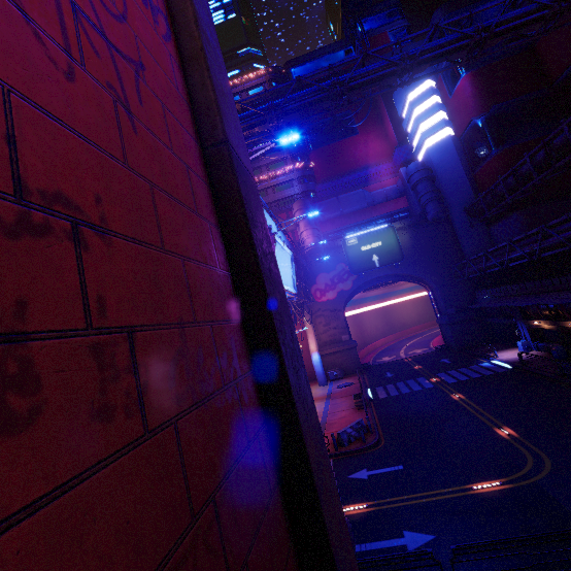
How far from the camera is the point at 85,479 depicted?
117 cm

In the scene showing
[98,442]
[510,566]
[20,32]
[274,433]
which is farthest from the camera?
[510,566]

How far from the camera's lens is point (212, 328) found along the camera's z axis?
2604 mm

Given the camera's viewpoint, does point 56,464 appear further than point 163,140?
No

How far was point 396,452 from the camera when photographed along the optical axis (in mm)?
19689

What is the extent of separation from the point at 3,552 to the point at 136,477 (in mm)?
550

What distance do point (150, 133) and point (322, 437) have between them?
3.83 meters

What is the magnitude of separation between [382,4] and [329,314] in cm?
5547

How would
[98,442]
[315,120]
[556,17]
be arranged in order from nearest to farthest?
[98,442] < [556,17] < [315,120]

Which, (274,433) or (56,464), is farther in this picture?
(274,433)

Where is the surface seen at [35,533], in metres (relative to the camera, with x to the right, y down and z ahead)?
(-0.72, 0.71, 0.97)

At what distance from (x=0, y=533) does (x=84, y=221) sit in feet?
3.72

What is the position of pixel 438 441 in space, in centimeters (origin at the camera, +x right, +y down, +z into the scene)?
(877, 892, 1975)

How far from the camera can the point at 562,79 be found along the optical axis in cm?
3466

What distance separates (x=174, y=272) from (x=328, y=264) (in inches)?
1834

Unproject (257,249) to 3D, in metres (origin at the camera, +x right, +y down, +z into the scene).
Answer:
(-0.31, -0.39, 3.52)

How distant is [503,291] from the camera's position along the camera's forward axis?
3599cm

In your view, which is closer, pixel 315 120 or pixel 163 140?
pixel 163 140

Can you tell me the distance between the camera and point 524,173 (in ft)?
98.3

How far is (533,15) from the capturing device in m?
21.4

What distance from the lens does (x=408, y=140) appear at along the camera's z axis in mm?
52355

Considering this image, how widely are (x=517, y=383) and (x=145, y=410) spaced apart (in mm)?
31145

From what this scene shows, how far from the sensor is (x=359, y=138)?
59528 mm
